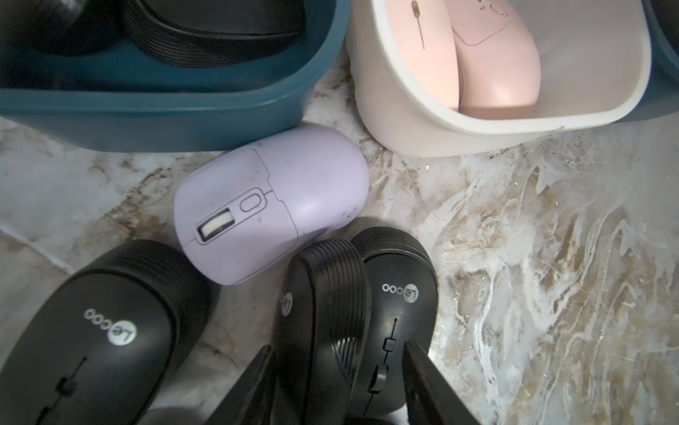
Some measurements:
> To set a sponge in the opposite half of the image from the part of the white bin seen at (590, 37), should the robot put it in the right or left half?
left
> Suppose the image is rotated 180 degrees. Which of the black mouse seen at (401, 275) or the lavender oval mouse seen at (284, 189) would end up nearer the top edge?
the black mouse
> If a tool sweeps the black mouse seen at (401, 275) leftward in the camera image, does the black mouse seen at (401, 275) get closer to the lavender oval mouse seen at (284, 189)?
yes
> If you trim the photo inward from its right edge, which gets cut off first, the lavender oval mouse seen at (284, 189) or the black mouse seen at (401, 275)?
the black mouse
